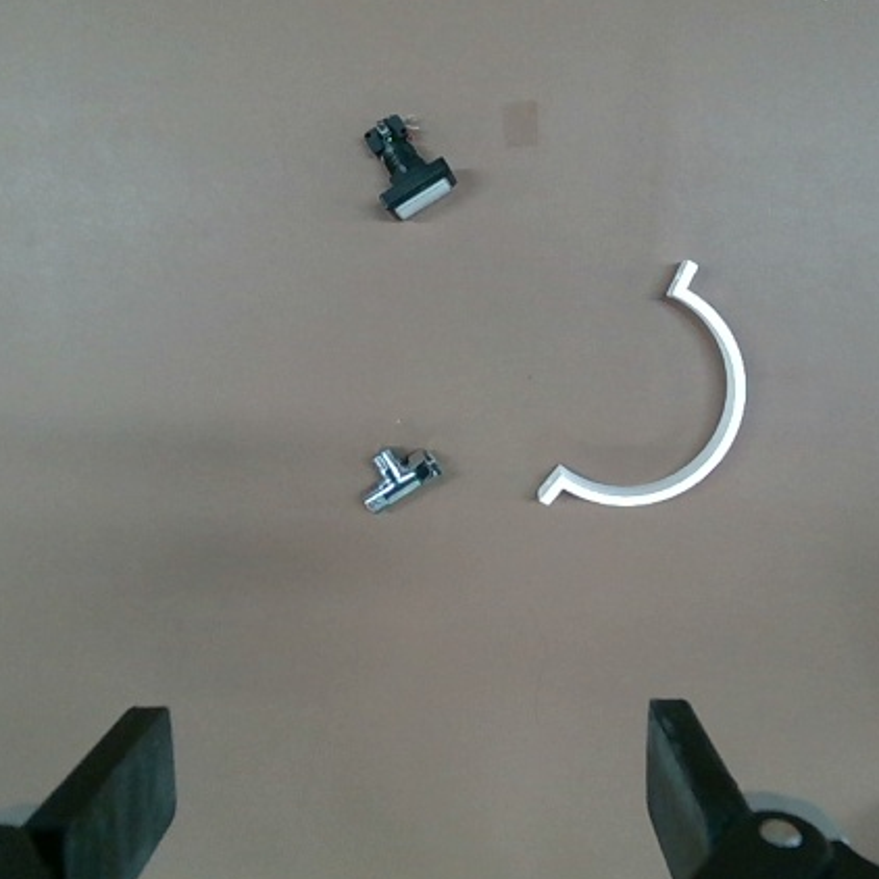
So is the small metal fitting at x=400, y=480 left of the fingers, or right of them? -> The small metal fitting at x=400, y=480? left.
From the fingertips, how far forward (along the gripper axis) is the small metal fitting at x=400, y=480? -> 40.9 cm from the fingertips.
